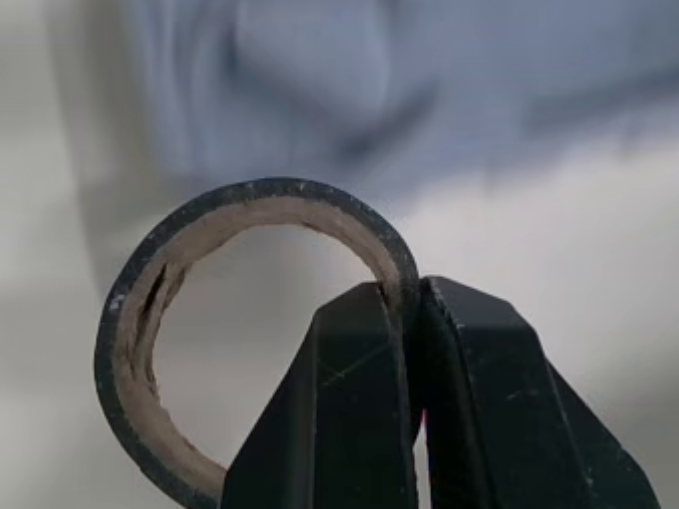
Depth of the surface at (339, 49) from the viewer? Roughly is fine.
14 centimeters.
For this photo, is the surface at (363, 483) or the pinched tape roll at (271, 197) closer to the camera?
The surface at (363, 483).
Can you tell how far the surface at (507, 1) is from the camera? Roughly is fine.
15 centimeters.
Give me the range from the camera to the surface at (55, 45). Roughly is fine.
15 centimeters.
